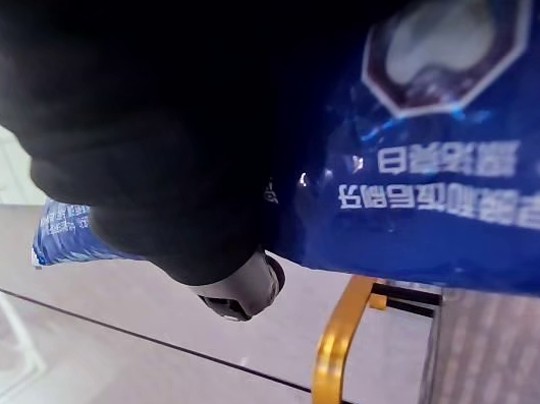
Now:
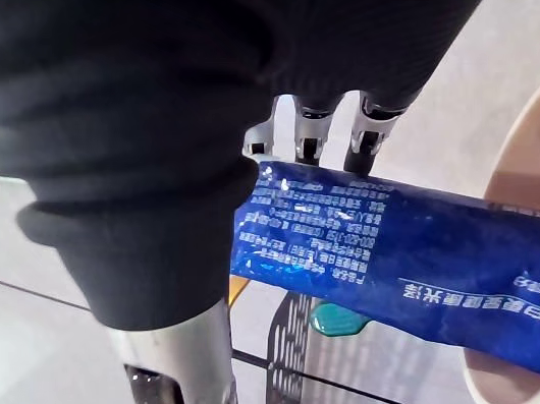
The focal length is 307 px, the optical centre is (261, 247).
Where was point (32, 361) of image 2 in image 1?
[96, 390]
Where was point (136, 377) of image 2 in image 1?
on the gripper
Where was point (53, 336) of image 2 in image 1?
[115, 364]
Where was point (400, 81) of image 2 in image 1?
on the gripper
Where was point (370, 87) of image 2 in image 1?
on the gripper
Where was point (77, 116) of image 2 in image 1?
on the gripper
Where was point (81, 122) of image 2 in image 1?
on the gripper
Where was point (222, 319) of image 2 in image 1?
on the gripper
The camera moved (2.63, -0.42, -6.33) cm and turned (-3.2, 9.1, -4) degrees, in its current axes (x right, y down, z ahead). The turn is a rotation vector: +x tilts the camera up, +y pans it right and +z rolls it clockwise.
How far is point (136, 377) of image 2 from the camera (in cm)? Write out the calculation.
In image 1: it moves with the camera, so can't triangulate
Depth ≈ 6.5 cm
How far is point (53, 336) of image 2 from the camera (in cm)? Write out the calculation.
In image 1: (115, 364)
Lens distortion: small
With the camera's turn undone = (115, 364) rotated by (3.2, -9.1, 4) degrees = (45, 342)
Shift in x = 45 − 53 = -8 px, too small to triangulate
Depth ≈ 71.0 cm
